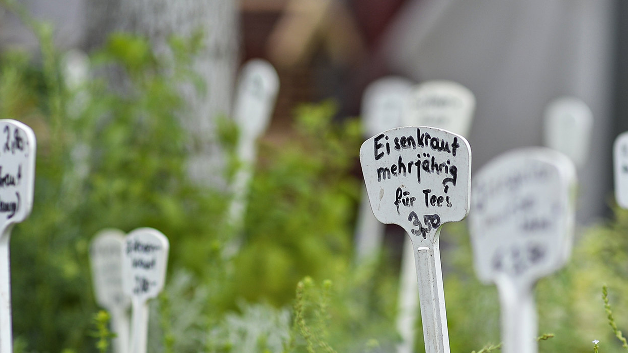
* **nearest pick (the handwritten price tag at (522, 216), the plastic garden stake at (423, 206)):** handwritten price tag
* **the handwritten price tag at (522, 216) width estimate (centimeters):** 6.5
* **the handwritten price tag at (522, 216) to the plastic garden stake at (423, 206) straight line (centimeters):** 11.9
